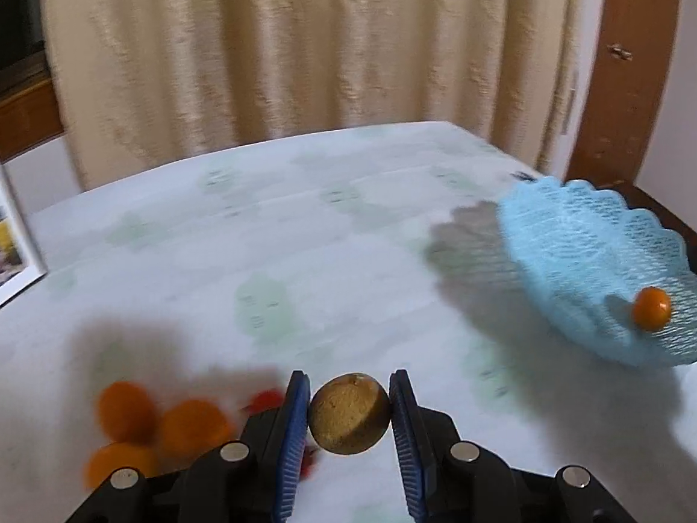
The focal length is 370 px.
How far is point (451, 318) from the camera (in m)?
0.255
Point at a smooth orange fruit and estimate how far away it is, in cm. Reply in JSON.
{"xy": [652, 303], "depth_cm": 21.4}
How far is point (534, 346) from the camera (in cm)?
23.5
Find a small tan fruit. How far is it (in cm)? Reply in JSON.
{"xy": [351, 407], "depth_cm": 11.0}
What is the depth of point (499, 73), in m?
0.722
